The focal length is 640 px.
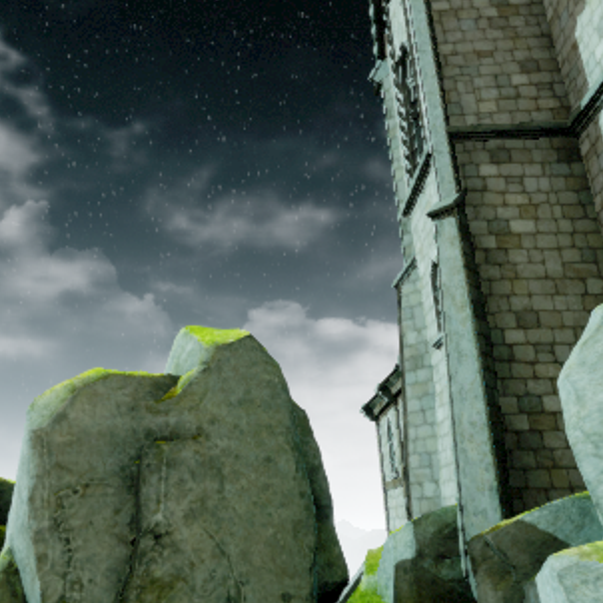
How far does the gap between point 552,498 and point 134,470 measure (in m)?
7.63

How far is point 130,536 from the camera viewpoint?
838 centimetres

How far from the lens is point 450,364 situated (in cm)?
1294

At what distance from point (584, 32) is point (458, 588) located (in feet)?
39.2

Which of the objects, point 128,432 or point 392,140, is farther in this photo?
point 392,140

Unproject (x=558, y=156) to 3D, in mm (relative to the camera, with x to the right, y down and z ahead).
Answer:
(5780, -3312, 14888)

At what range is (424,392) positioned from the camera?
16.8 meters

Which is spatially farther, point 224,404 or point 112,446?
point 224,404

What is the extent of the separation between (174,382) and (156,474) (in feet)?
5.29

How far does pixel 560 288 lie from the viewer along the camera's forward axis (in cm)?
1379

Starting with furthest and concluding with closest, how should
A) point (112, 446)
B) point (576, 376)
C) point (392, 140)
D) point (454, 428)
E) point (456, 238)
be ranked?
point (392, 140)
point (456, 238)
point (454, 428)
point (112, 446)
point (576, 376)

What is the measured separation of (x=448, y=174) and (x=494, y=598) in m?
8.78

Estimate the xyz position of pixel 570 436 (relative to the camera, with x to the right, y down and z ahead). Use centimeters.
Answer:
(324, 163, 806)

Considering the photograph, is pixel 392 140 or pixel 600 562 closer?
pixel 600 562

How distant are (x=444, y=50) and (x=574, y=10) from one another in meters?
2.92

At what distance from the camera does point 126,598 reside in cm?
802

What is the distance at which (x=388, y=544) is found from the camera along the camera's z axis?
41.5 feet

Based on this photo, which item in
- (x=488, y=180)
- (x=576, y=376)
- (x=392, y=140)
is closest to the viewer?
(x=576, y=376)

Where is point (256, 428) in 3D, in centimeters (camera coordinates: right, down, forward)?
(-72, 193, 979)

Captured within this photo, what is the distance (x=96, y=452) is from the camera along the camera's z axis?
28.1 ft

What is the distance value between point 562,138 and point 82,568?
524 inches

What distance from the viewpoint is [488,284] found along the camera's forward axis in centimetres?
1373

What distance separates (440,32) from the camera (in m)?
16.0
